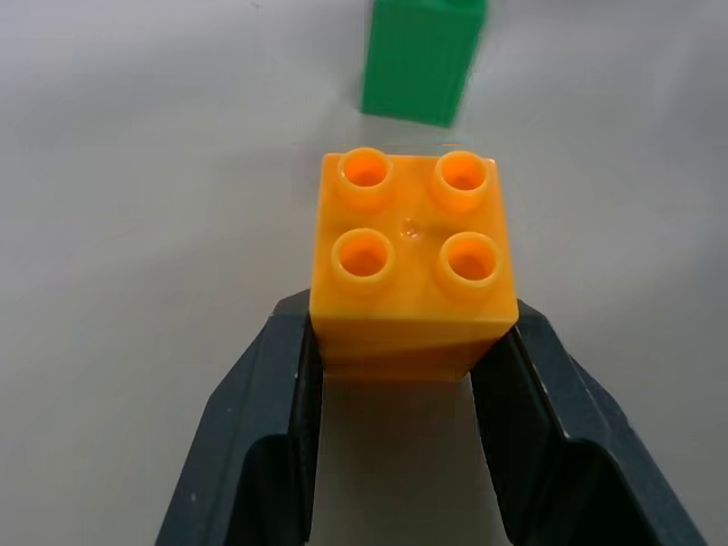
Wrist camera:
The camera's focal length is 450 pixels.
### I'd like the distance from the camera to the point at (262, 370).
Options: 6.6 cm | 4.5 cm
6.6 cm

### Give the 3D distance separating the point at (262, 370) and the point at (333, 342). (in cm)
1.6 cm

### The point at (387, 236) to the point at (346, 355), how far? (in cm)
2.4 cm

